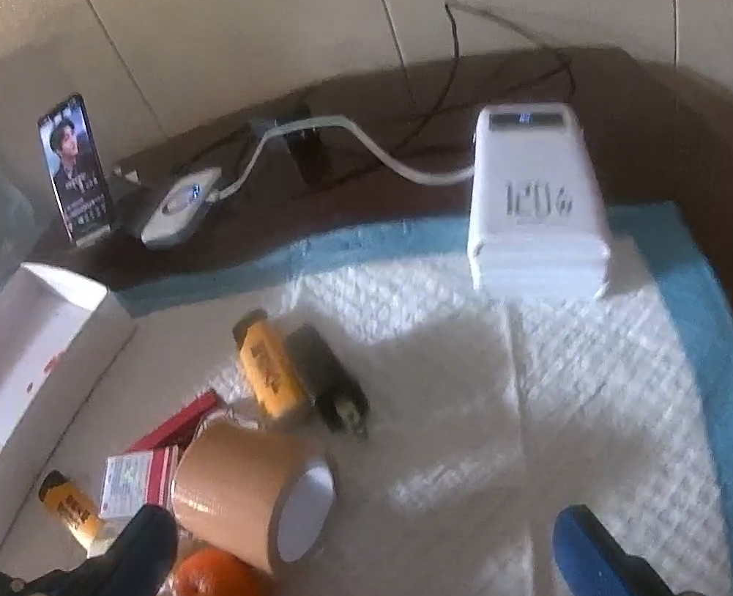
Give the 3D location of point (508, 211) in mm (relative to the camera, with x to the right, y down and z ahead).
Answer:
(68, -43, 209)

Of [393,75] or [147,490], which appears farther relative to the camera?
[393,75]

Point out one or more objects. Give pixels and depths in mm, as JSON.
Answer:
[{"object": "charger", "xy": [183, 210], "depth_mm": 379}, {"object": "phone", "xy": [73, 169], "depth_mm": 414}, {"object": "white power bank", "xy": [538, 210], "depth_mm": 204}]

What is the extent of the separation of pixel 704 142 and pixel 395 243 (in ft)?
0.91

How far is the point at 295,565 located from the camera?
161 millimetres

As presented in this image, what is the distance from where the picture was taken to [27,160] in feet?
2.22

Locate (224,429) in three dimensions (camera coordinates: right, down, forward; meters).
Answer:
(-0.056, 0.051, 0.166)

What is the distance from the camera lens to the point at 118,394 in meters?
0.26

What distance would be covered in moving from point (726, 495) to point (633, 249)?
142mm

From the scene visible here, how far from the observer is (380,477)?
0.587ft

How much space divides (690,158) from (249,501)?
36.3cm

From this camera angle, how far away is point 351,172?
0.36 meters

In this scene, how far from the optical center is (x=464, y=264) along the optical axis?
9.77 inches

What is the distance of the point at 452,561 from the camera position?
146 millimetres

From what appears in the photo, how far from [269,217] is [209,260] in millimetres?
57

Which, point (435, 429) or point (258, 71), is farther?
point (258, 71)

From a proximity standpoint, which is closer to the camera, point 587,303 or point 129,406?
point 587,303

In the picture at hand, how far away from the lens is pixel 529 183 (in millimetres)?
221
